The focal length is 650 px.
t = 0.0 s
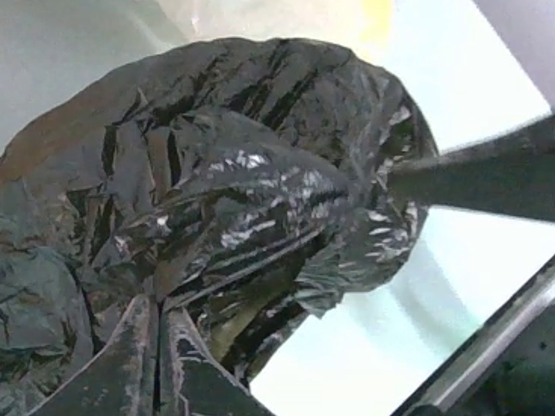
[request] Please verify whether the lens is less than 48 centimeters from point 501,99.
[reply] no
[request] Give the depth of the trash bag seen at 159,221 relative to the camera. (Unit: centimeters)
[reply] 15.6
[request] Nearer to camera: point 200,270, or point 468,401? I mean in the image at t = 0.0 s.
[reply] point 200,270
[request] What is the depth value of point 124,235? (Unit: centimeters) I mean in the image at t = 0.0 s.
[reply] 15.6
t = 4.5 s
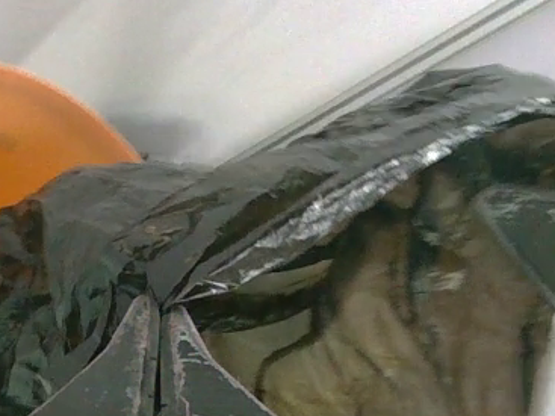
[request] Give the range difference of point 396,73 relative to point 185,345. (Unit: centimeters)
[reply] 85.0
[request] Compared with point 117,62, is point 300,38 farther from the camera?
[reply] yes
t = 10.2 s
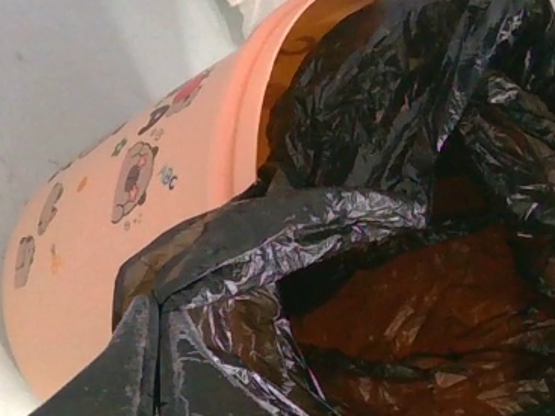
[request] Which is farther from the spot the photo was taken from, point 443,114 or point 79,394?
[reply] point 443,114
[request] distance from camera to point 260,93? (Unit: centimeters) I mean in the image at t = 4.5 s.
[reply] 88.1
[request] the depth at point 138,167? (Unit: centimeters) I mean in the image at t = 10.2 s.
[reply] 27.5
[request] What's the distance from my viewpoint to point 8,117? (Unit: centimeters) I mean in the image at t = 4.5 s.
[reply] 38.9
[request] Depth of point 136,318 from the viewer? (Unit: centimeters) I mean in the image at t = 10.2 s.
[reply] 12.3
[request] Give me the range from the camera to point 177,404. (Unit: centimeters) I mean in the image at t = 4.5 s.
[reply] 8.5
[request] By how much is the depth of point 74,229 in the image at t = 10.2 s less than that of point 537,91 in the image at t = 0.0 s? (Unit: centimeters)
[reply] 38.3
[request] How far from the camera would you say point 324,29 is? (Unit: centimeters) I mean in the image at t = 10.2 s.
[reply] 28.7
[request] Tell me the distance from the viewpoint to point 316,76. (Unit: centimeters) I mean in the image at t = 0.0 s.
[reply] 22.3
